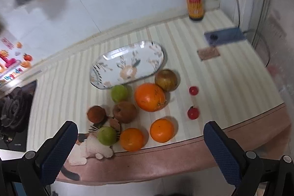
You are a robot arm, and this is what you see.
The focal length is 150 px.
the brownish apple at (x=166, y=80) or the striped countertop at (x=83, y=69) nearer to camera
brownish apple

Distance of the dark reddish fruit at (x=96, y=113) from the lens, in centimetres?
43.0

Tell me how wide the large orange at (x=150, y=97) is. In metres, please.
0.086

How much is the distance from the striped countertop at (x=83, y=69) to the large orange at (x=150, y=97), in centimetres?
36.5

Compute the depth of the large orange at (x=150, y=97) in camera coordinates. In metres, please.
0.387

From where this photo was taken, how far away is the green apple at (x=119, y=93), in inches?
17.4

